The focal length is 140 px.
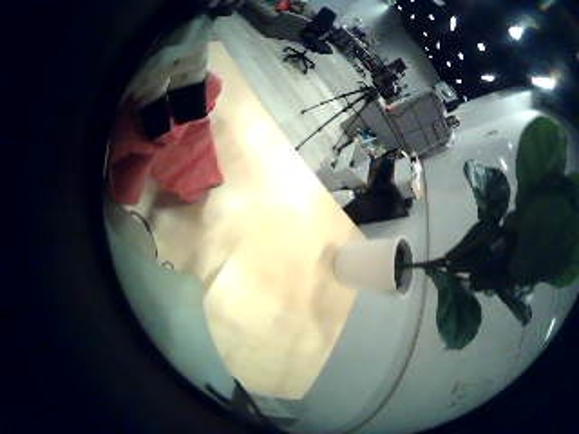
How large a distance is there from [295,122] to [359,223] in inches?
54.99

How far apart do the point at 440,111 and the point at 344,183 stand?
1.526 metres

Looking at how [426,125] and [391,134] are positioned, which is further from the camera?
[391,134]

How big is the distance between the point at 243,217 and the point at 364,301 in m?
0.908

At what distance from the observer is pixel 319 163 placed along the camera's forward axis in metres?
1.507

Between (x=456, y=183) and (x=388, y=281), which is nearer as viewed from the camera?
(x=388, y=281)

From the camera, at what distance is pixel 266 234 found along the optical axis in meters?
0.298

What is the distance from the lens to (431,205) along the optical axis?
111.0 cm

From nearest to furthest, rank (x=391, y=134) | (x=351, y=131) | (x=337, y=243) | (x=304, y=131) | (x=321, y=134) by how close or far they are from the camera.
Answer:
(x=337, y=243)
(x=304, y=131)
(x=321, y=134)
(x=391, y=134)
(x=351, y=131)

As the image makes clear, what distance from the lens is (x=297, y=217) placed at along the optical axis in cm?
37.7

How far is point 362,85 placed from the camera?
380.2cm

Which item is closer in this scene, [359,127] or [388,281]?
[388,281]

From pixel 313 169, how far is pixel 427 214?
1213mm

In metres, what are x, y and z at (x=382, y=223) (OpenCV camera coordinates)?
(0.358, 0.330, 1.346)

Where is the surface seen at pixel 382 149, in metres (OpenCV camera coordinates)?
(0.472, -0.566, 1.754)

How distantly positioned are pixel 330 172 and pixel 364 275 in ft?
3.650

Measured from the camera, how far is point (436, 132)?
4.995ft

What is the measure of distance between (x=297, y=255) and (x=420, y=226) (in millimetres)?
1029

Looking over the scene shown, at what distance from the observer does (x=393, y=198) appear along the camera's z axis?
1161 millimetres

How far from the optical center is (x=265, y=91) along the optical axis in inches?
45.45

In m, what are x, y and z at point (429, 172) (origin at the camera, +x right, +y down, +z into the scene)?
(0.991, -0.223, 1.480)

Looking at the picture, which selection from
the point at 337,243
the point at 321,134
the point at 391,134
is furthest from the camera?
the point at 391,134

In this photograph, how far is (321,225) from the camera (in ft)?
1.414
